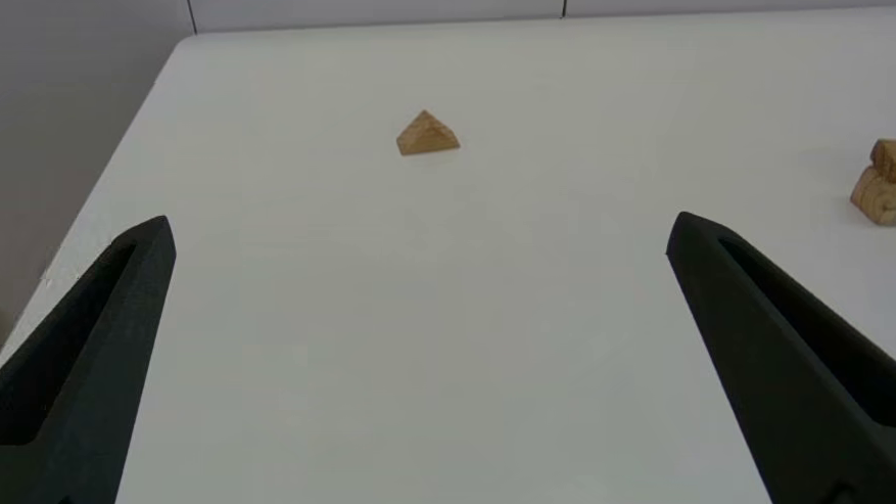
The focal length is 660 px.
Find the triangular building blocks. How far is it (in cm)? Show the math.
Location: (428, 135)
Edge pixels: (399, 135), (448, 128)
Size in pixels = sqrt((448 - 399)^2 + (135 - 128)^2) = 49 px
Physical size ≈ 4.0 cm
Depth = focal length * physical size / size in pixels = 660 * 4.0 / 49 = 53.9 cm
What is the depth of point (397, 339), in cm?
38.2
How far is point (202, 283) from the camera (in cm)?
42.3
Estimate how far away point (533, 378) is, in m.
0.356
